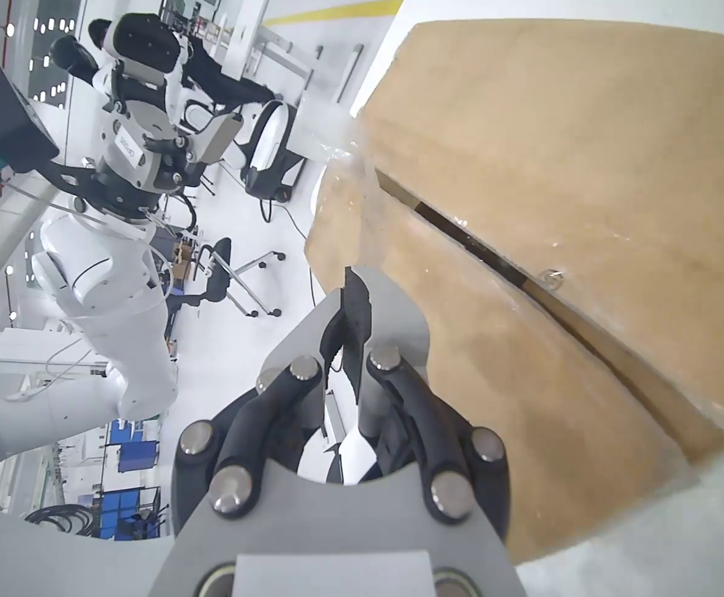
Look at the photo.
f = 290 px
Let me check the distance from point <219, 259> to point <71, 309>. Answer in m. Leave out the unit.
1.640
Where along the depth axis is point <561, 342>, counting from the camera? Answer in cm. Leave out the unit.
12.5
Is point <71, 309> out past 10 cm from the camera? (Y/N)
Y
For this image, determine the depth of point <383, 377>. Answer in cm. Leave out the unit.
8.1
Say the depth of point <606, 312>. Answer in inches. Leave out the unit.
4.5
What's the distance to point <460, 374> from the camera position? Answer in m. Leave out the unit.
0.160
